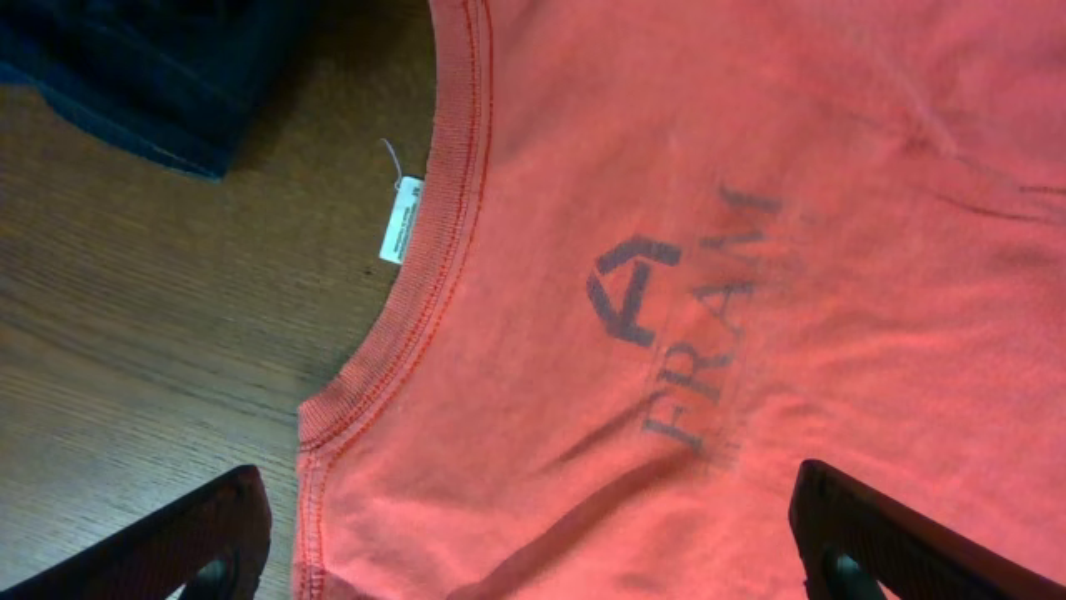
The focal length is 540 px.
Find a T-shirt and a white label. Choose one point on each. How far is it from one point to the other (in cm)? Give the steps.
T-shirt: at (730, 285), depth ≈ 19.3 cm
White label: at (408, 197), depth ≈ 20.3 cm
Offset in the image plane ≈ 12.2 cm
Depth offset = 20.3 − 19.3 = 1.0 cm
Total distance = √(offset in the image plane² + depth offset²) = √(12.2² + 1.0²) = 12.2 cm
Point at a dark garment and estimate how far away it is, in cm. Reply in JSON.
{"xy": [154, 69], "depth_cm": 17.7}
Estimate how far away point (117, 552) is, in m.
0.064
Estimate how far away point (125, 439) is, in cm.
21.5
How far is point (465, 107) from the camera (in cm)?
19.9
